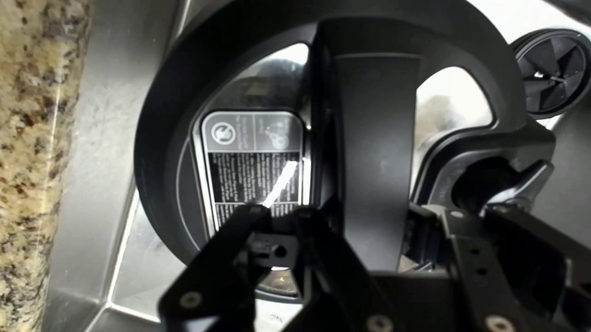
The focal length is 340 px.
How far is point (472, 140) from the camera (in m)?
0.165
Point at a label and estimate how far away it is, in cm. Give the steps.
Location: (253, 139)
Endpoints: (207, 170), (301, 157)
Size in the image = √((301 − 207)² + (170 − 157)²) = 95 px
True size ≈ 4.6 cm
Depth = focal length × true size / size in the image = 340 × 4.6 / 95 = 16.5 cm
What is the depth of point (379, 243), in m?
0.136
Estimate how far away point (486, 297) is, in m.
0.076
